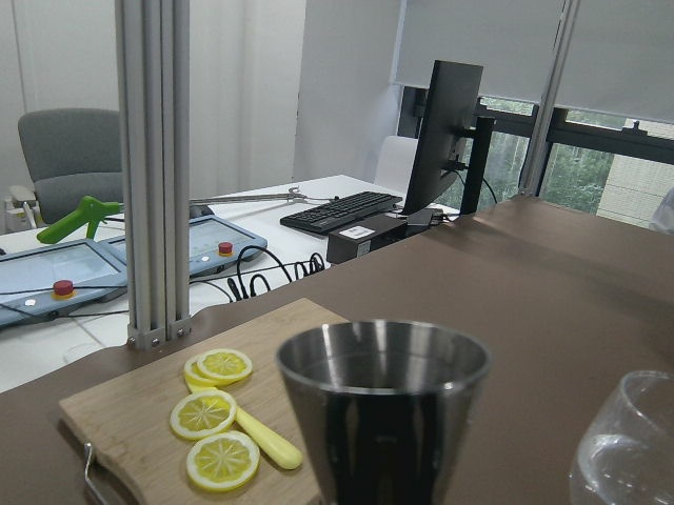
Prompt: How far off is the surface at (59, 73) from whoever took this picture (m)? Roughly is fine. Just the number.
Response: 2.13

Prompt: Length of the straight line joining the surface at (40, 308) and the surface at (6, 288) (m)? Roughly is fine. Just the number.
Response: 0.10

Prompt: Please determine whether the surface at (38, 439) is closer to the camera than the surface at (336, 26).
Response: Yes.

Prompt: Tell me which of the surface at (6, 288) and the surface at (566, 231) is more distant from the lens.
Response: surface at (566, 231)

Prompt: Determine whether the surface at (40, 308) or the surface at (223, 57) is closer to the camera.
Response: surface at (40, 308)

